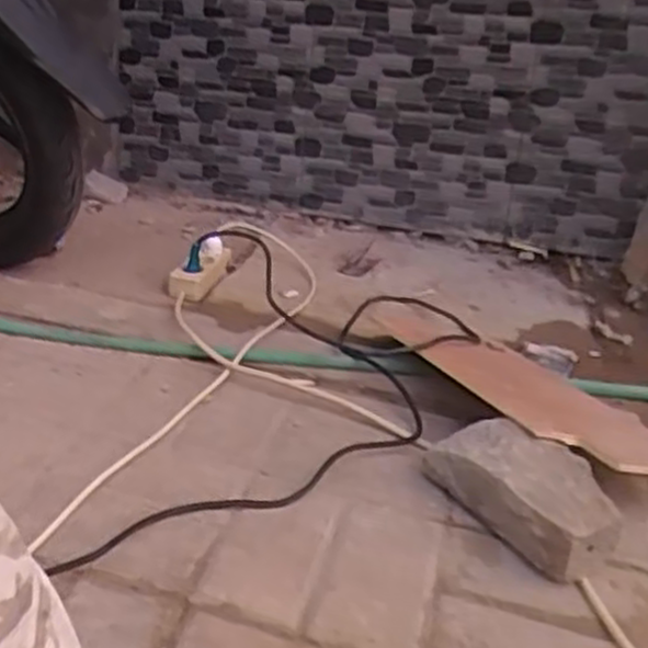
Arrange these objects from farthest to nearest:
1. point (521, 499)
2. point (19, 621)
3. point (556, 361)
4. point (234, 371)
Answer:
point (556, 361)
point (234, 371)
point (521, 499)
point (19, 621)

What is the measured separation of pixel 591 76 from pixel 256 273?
0.71 meters

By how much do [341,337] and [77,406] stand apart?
16.18 inches

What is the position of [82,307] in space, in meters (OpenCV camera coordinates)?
(-0.388, -0.026, 1.327)

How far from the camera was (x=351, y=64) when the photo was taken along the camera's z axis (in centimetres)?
169.3

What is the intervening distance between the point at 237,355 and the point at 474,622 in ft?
1.71

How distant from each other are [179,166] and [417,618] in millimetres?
1280

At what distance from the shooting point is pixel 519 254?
1.72 metres

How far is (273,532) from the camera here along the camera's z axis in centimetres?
88.4

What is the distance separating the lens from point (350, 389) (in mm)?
1190

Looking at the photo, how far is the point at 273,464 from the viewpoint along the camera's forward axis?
1000mm

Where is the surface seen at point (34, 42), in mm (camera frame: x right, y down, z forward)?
(-394, -384, 1102)

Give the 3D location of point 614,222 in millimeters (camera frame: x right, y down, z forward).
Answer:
(541, -195, 1669)

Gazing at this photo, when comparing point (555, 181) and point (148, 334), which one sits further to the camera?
point (555, 181)

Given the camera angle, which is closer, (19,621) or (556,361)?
(19,621)

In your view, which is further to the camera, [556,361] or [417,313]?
[417,313]

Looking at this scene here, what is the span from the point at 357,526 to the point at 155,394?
0.35 m

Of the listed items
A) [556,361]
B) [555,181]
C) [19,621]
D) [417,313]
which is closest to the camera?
[19,621]

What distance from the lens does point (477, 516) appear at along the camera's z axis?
3.085 feet

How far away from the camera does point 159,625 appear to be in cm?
75.5

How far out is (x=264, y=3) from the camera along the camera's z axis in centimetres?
168.3

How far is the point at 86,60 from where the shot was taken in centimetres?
116.9

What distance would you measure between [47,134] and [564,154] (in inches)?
37.76
